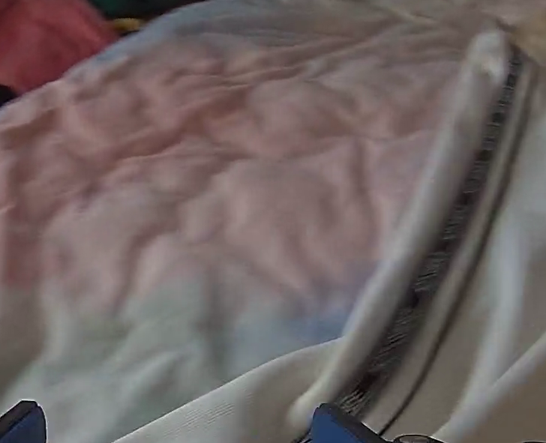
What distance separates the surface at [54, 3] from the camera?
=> Around 42.3 in
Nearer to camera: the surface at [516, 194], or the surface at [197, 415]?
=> The surface at [197, 415]
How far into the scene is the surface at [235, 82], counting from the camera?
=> Around 18.6 in
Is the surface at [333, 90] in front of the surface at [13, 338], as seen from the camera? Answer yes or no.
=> No
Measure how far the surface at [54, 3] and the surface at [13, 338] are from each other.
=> Around 39.8 in
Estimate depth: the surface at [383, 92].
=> Around 18.1 in
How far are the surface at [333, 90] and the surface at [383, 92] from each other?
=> Around 1.7 in
